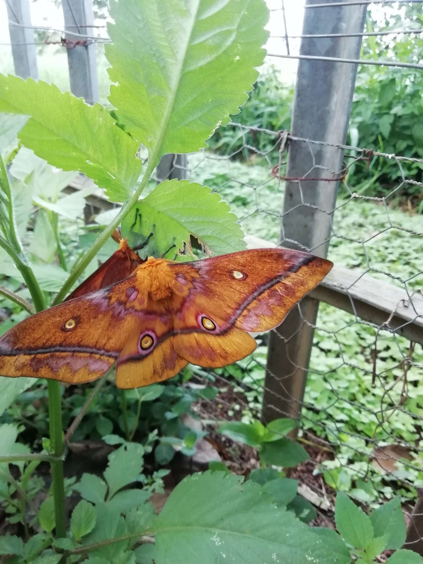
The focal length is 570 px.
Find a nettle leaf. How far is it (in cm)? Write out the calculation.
Pixel: (182, 220)
Edges: (125, 217), (240, 227)
Apparent span = √((240 - 125)² + (227 - 217)²) = 115 px
Actual span ≈ 5.4 cm
Depth = focal length · actual span / apparent span = 570 · 5.4 / 115 = 26.8 cm
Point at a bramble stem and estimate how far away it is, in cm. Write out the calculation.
Pixel: (105, 234)
Edges: (53, 304), (156, 159)
Apparent span = √((156 - 53)² + (304 - 159)²) = 178 px
Actual span ≈ 7.7 cm
Depth = focal length · actual span / apparent span = 570 · 7.7 / 178 = 24.7 cm
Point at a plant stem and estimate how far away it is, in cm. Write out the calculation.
Pixel: (57, 453)
Edges: (53, 380), (60, 537)
Apparent span = √((60 - 53)² + (537 - 380)²) = 157 px
Actual span ≈ 7.7 cm
Depth = focal length · actual span / apparent span = 570 · 7.7 / 157 = 28.0 cm
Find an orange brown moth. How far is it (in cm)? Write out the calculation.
Pixel: (110, 269)
Edges: (66, 300), (133, 251)
Apparent span = √((133 - 66)² + (300 - 251)²) = 83 px
Actual span ≈ 3.9 cm
Depth = focal length · actual span / apparent span = 570 · 3.9 / 83 = 26.8 cm
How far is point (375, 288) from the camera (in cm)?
35.7
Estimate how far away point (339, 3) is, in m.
0.294
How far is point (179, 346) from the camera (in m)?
0.253
